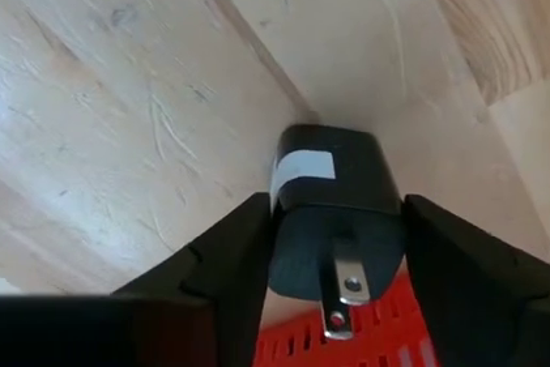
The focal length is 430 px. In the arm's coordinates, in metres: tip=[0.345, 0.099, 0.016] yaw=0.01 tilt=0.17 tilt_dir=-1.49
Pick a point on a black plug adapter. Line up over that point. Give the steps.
Black plug adapter: at (329, 196)
Where the gripper would land: (339, 211)
Error right in the picture ≈ -0.004 m
Error up in the picture ≈ 0.011 m
Picture right, in the arm's axes = (cos(yaw), sin(yaw)) = (cos(0.01), sin(0.01)) = (1.000, 0.010)
Picture up, in the arm's axes = (-sin(yaw), cos(yaw)) = (-0.010, 1.000)
Move = error right × picture right + error up × picture up = -0.004 × (1.000, 0.010) + 0.011 × (-0.010, 1.000) = (-0.004, 0.011) m
New position = tip + move = (0.345, 0.099) + (-0.004, 0.011) = (0.341, 0.110) m
Distance to move = √((-0.004)² + 0.011²) = 0.012 m
Lined up already (within 0.02 m)? 0.012 < 0.02, so yes
